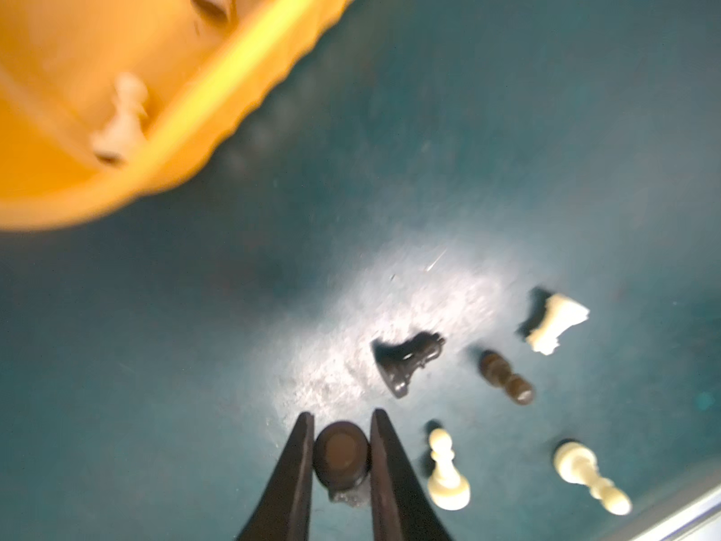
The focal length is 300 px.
What is the remaining forward travel for the fingers to reach the white pawn at pixel 575,460? Roughly is fine.
About 42 millimetres.
What side-to-side motion aligns the claw with the white pawn at pixel 575,460? Roughly is fine.
Right: 131 millimetres.
